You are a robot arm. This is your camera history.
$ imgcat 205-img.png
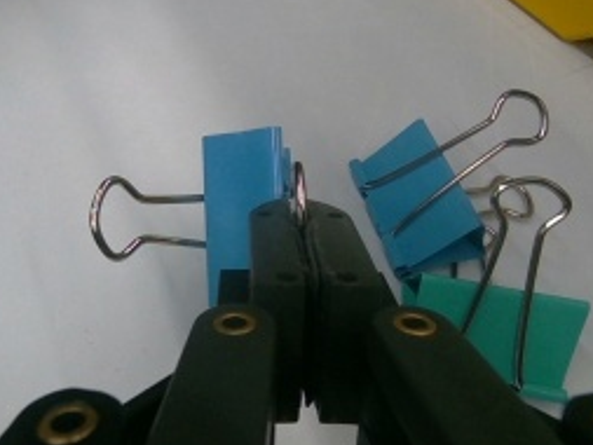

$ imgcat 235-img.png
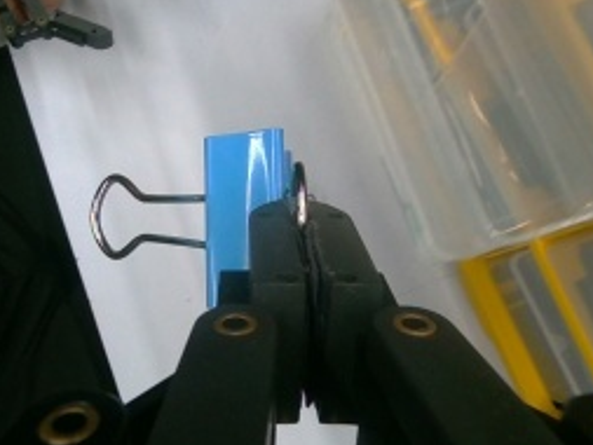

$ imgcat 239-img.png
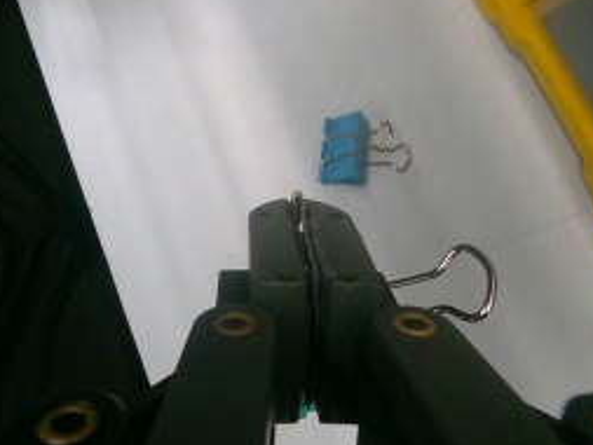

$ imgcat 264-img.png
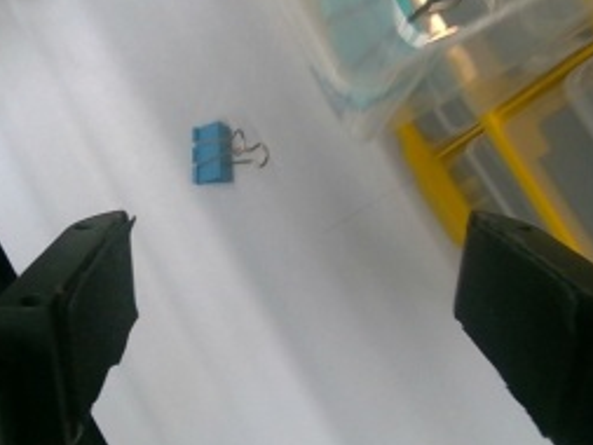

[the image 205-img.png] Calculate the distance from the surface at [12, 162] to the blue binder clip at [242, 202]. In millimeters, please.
Approx. 90 millimeters.
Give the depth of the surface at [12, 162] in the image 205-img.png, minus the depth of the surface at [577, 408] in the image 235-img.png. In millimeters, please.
97 millimeters.
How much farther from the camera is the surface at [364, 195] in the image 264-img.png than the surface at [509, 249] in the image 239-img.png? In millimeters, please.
72 millimeters.
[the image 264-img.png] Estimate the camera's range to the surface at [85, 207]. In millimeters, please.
Approx. 367 millimeters.
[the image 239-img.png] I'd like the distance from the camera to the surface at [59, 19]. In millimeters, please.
Approx. 353 millimeters.
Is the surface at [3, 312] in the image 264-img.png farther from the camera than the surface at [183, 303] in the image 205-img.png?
Nope.
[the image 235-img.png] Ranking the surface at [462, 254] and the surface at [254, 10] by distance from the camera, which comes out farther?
The surface at [254, 10].
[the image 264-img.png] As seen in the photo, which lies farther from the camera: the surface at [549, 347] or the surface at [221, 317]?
The surface at [221, 317].
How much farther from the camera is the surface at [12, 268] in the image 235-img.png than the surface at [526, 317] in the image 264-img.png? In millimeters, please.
368 millimeters.
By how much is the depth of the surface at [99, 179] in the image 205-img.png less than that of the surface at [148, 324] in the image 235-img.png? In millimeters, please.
242 millimeters.
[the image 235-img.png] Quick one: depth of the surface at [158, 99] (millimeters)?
Approx. 442 millimeters.
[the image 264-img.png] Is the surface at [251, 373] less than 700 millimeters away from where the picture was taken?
Yep.
